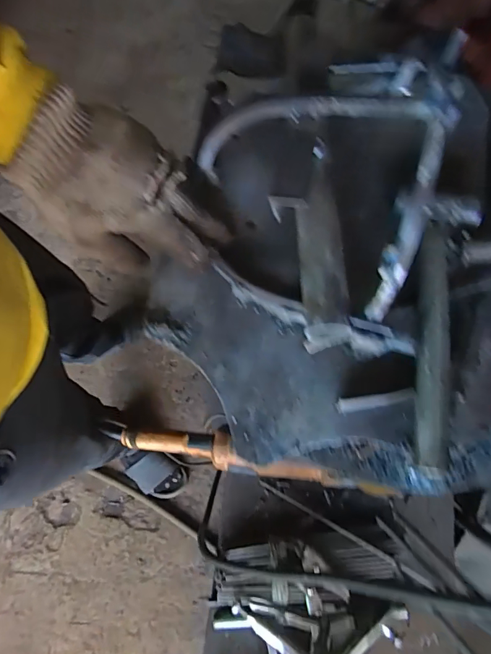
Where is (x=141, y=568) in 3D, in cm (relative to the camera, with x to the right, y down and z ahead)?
(-25.3, 58.6, 106.4)

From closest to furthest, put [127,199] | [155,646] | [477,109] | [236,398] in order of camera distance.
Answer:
[127,199], [236,398], [477,109], [155,646]

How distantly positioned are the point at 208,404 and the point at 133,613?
0.517 m

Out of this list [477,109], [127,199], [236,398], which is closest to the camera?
[127,199]

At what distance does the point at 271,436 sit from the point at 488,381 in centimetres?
18.3

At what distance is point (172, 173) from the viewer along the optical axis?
0.311 meters

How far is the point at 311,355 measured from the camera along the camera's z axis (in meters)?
0.357

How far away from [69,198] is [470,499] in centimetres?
91.1

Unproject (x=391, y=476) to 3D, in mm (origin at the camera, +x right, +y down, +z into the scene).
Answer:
(117, 120, 352)

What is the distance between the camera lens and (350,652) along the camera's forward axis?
465mm

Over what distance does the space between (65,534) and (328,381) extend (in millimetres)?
1020

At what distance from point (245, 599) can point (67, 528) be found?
0.714m

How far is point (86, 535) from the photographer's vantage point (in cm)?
109.3

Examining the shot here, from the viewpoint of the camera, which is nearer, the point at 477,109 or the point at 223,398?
the point at 223,398

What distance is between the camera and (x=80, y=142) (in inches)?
10.85

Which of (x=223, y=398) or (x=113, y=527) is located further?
(x=113, y=527)

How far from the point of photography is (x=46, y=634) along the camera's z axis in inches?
40.63

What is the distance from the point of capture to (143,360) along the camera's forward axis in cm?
123.5

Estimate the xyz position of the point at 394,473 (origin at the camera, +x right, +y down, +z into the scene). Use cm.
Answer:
(11.9, 11.7, 35.1)

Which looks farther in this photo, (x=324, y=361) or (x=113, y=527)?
(x=113, y=527)

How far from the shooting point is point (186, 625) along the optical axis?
3.341ft

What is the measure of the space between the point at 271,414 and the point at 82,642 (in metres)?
1.030

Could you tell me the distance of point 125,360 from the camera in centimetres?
123.5
